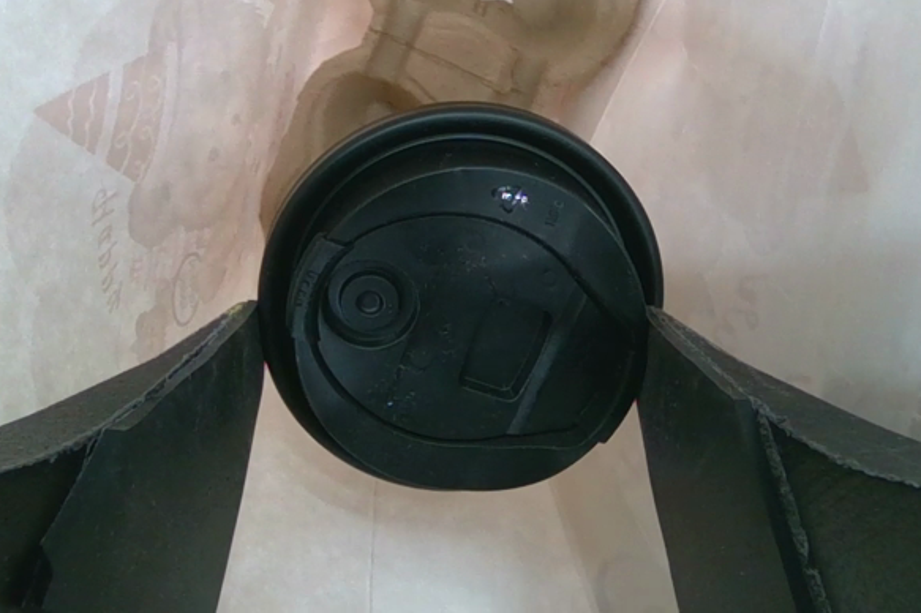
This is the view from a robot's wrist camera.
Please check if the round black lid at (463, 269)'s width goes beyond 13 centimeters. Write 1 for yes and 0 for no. 0
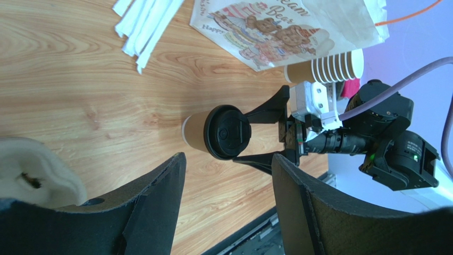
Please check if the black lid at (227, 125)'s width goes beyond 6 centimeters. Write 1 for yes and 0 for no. 1
